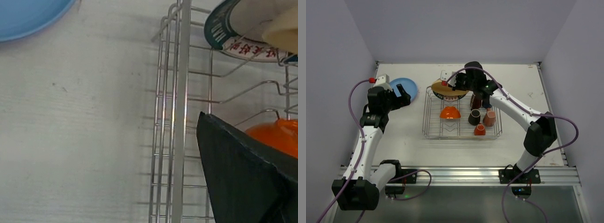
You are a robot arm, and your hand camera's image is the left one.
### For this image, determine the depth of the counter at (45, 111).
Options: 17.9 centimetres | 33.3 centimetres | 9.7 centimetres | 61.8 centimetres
33.3 centimetres

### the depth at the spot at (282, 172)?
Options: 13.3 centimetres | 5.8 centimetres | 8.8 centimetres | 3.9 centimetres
8.8 centimetres

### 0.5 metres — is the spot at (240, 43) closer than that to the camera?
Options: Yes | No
Yes

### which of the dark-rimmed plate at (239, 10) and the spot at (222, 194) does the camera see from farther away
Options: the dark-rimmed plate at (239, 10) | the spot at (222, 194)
the dark-rimmed plate at (239, 10)

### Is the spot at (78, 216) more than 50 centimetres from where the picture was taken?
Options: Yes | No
No

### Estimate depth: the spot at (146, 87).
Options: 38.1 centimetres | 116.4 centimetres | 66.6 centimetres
38.1 centimetres

